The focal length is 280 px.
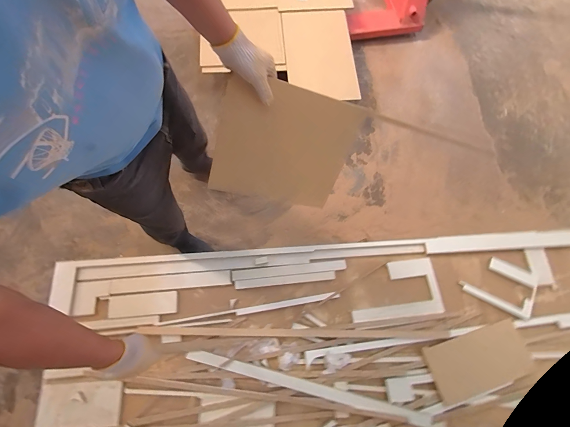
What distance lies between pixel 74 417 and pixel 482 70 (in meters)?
2.566

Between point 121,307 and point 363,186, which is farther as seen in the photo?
point 363,186

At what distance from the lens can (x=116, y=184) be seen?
0.578 metres

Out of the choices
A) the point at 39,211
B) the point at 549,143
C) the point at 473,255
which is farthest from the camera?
the point at 549,143

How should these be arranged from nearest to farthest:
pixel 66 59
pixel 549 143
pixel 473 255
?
pixel 66 59, pixel 473 255, pixel 549 143

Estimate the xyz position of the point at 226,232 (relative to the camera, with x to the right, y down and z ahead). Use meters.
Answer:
(-0.282, 0.090, 1.344)

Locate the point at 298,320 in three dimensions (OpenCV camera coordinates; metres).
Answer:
(0.053, 0.427, 1.105)

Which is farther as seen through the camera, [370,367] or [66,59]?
[370,367]

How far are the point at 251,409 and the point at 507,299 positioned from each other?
1.083 meters

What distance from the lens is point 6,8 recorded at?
171mm

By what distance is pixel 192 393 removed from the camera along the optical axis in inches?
39.59

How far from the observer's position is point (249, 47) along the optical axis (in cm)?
52.0

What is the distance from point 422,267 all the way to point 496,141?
0.908 meters

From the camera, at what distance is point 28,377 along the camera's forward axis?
1119 mm

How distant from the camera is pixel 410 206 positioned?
140.7 cm

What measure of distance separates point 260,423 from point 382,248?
799 millimetres

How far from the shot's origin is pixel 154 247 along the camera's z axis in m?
1.275

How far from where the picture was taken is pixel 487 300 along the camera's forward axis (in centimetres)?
112.1

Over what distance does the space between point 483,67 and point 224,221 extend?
1.769 meters

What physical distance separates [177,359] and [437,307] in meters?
1.042

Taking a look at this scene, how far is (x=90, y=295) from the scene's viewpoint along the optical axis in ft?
3.531

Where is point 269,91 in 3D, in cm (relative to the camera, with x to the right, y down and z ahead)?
(-3.3, -25.2, 57.1)
